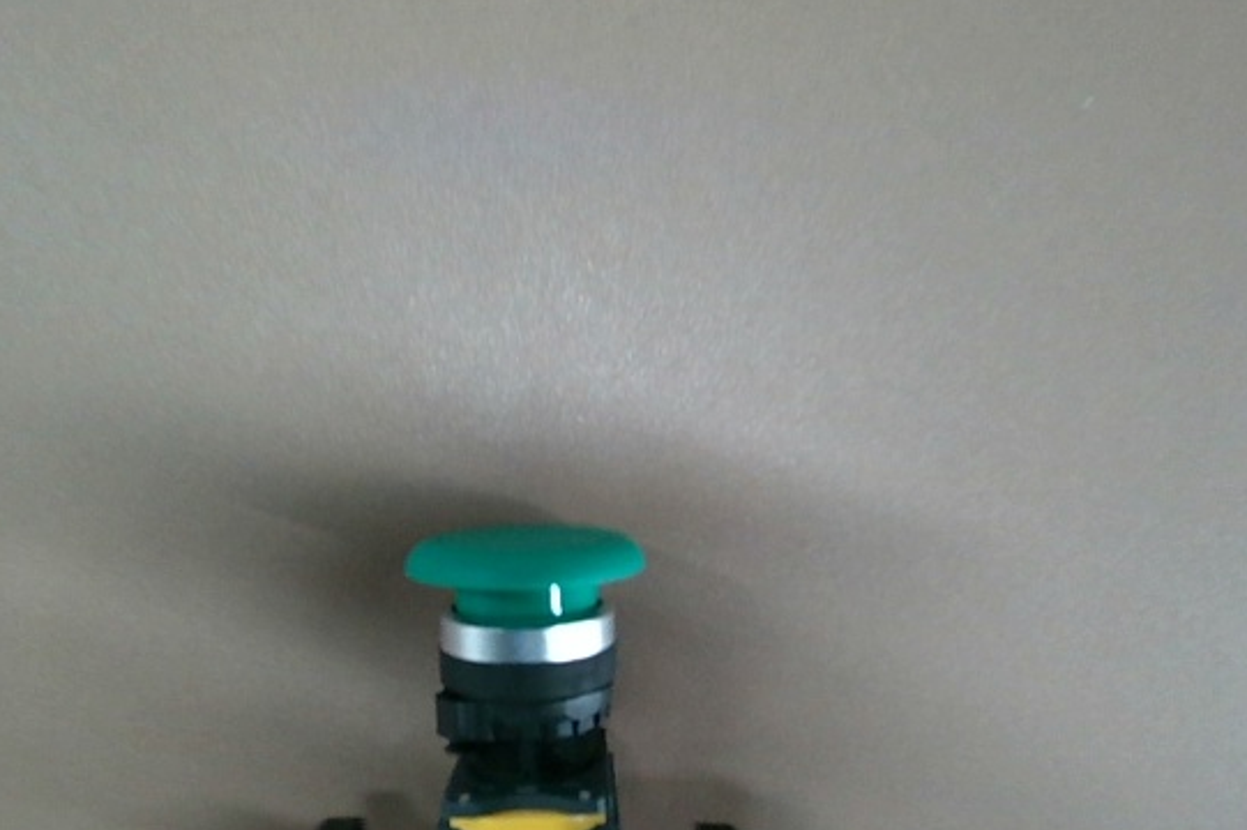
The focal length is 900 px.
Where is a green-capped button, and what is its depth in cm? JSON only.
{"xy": [538, 575], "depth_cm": 13.9}
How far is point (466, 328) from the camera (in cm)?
16.0
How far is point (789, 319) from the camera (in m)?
0.161
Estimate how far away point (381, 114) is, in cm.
15.5
